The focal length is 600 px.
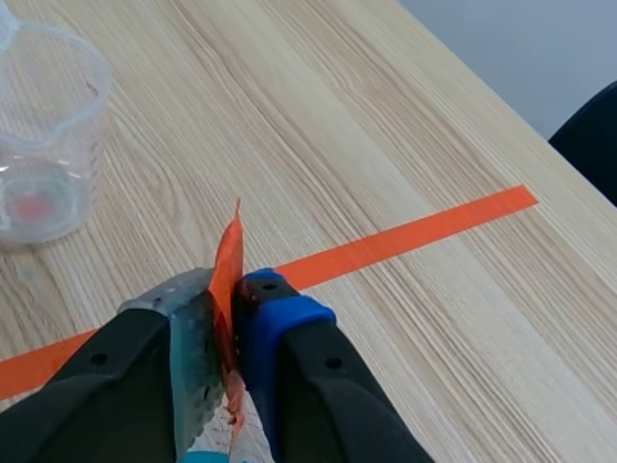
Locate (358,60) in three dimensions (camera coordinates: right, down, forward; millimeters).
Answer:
(42, -144, 520)

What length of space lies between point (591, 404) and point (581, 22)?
74.5 cm

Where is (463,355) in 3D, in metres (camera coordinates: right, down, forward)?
(0.090, 0.072, 0.346)

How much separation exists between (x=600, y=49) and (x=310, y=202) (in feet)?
2.476

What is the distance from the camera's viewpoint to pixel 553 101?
102.0 centimetres

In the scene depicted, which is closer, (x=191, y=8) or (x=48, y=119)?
(x=48, y=119)

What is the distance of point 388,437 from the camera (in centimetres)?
7.1

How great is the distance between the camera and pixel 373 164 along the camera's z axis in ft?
1.433

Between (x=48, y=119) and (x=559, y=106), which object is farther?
(x=559, y=106)

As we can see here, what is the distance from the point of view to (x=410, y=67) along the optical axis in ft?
1.741

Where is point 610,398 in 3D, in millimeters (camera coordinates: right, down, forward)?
(179, 99, 350)

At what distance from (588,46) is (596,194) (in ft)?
1.874

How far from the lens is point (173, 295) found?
0.109 m

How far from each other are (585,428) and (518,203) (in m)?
0.174

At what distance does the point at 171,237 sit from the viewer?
0.353m

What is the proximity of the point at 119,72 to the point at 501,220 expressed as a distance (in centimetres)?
29.5

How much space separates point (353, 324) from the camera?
342mm

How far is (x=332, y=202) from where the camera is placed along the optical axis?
0.403m

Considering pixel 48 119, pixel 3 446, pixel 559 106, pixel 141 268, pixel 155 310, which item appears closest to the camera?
pixel 3 446

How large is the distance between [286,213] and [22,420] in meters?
0.318

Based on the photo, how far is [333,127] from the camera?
1.493 feet

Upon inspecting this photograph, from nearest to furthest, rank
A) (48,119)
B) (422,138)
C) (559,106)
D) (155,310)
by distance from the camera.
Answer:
1. (155,310)
2. (48,119)
3. (422,138)
4. (559,106)

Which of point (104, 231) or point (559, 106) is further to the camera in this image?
point (559, 106)
